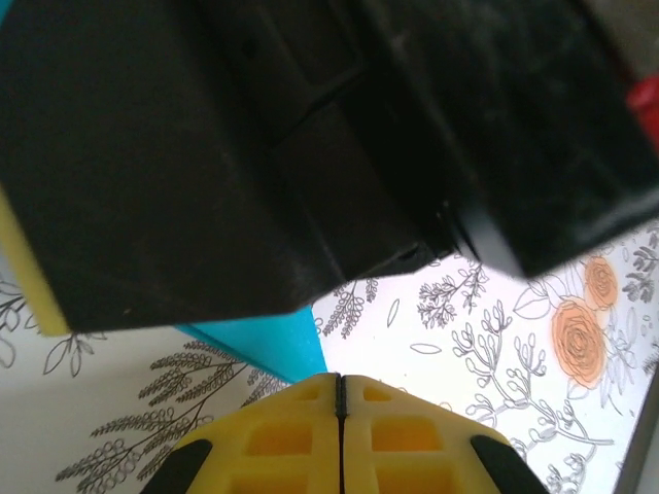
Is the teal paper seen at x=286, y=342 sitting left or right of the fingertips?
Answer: Left, no doubt.
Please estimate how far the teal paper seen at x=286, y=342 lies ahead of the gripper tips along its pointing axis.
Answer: 0.3 inches.
